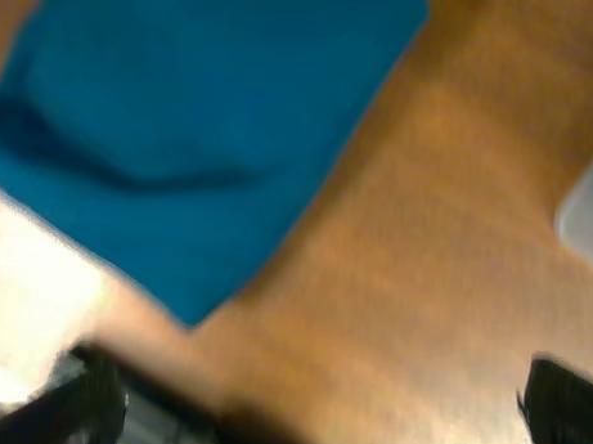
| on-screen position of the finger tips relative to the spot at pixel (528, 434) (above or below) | Above. |
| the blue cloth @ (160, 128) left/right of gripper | Left. |
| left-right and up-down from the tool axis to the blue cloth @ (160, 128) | Left: 8.8 centimeters, up: 2.5 centimeters. |
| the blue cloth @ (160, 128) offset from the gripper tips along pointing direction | 15.2 centimeters. |
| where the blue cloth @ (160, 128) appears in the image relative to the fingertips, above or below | Above. |
